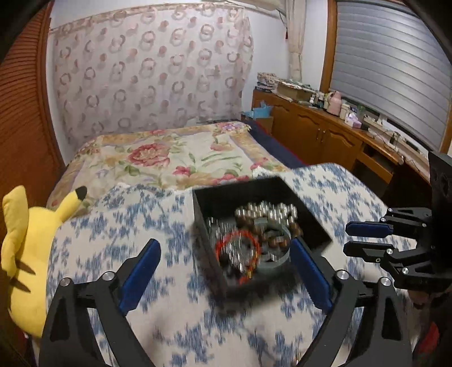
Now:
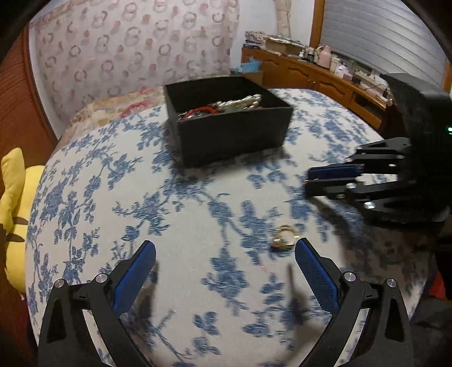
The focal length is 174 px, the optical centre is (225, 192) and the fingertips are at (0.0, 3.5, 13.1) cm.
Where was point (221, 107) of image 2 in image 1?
[256, 220]
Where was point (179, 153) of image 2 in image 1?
[215, 280]
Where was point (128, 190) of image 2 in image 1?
[166, 318]
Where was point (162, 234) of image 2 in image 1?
[208, 362]
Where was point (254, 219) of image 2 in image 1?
[284, 346]
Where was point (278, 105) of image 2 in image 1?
[321, 241]
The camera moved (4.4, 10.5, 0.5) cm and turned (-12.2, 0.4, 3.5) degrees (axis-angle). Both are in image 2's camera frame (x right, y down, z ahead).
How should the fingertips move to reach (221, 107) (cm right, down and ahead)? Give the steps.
Match in image 1: (256, 220)
Lens distortion: too large to triangulate
Depth by eye ≈ 23.0 cm
Right of the camera ≈ -0.6 cm
Down from the camera ≈ -12.3 cm
Offset = (right, down, depth) − fingertips = (-0.6, -12.3, 23.0) − (0.0, 3.5, 13.1) = (-0.6, -15.8, 9.9) cm
Is that point where the fingertips would close? no
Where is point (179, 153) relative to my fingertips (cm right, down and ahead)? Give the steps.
Match in image 1: (215, 280)
Lens distortion: too large to triangulate
Depth by eye ≈ 17.7 cm
Right of the camera ≈ -4.9 cm
Down from the camera ≈ -4.1 cm
Offset = (right, down, depth) − fingertips = (-4.9, -4.1, 17.7) − (0.0, 3.5, 13.1) = (-4.9, -7.6, 4.6) cm
Is that point where the fingertips would close? no
